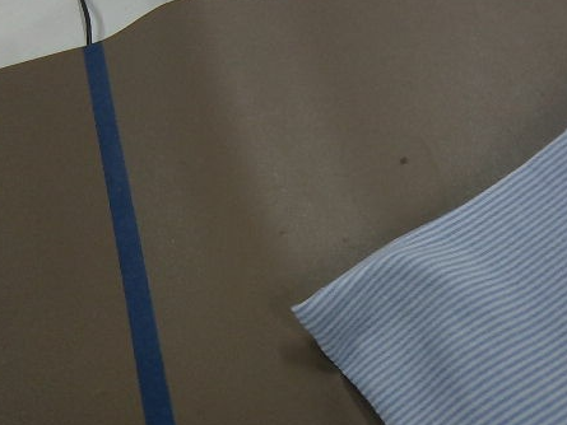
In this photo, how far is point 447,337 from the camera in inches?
7.99

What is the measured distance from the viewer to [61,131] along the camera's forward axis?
0.920 ft

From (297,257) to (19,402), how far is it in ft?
0.38

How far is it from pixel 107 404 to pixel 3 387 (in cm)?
4.1

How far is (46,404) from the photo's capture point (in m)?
0.22

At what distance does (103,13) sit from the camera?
464 mm

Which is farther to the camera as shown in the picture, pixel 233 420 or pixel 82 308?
pixel 82 308

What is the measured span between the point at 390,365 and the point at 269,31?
0.17 m

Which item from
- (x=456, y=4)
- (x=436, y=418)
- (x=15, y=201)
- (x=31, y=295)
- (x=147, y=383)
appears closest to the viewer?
(x=436, y=418)

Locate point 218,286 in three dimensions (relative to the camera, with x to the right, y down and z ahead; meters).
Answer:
(-0.025, 0.029, 0.234)

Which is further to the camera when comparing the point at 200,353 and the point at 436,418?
the point at 200,353

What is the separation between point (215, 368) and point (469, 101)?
15.8 cm

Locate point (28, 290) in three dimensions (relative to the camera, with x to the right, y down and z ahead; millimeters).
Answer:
(-101, 31, 244)

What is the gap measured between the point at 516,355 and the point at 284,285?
0.291ft

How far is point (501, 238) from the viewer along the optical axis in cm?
22.2

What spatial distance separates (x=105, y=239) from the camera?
0.25 metres

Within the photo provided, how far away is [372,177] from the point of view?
0.25 metres

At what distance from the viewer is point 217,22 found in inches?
11.84

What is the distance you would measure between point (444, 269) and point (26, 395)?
6.29 inches

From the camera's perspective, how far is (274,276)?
0.763 ft

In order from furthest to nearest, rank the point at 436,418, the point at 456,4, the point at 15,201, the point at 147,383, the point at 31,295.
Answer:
the point at 456,4
the point at 15,201
the point at 31,295
the point at 147,383
the point at 436,418

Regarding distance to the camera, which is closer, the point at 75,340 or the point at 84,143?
the point at 75,340

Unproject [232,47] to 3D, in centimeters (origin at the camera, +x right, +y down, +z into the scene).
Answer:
(-2.4, -8.0, 29.2)
